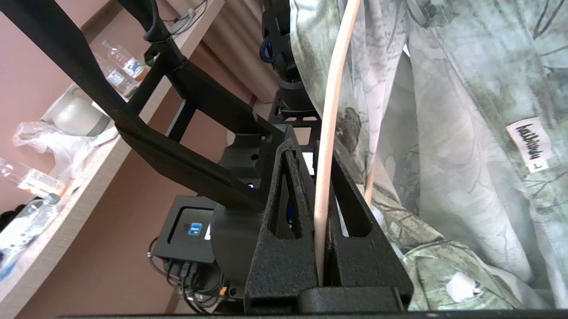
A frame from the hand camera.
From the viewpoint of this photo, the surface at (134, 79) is 96.4 centimeters away.
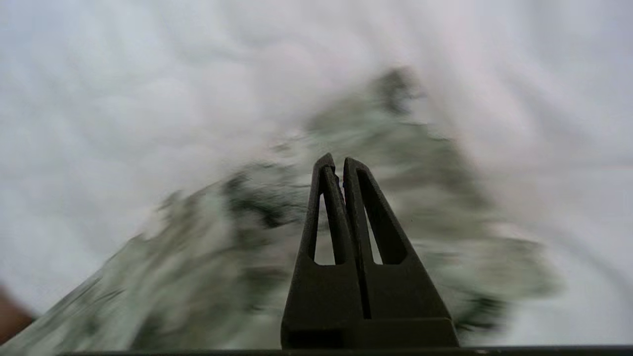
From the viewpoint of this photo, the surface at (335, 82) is 22.2 centimeters away.
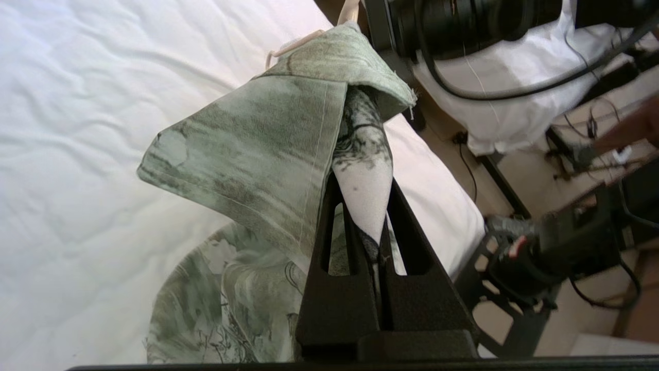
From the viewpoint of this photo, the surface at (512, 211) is 152.7 centimeters away.
